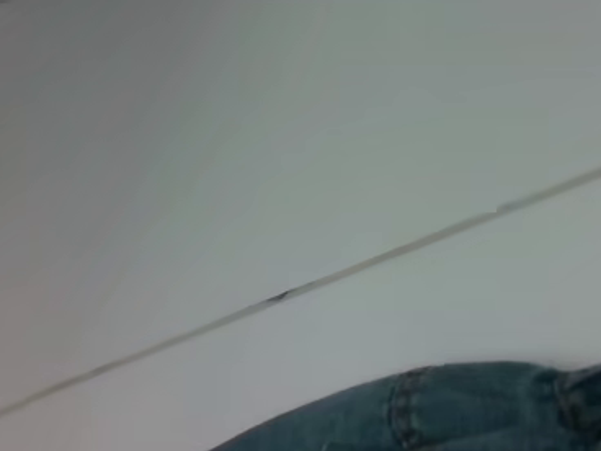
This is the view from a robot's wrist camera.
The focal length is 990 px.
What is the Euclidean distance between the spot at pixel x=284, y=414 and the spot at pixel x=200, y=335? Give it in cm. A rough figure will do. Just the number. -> 11
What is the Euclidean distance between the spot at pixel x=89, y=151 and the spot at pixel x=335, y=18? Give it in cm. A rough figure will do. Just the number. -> 21
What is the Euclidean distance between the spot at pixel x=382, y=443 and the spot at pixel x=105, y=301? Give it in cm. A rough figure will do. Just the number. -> 26
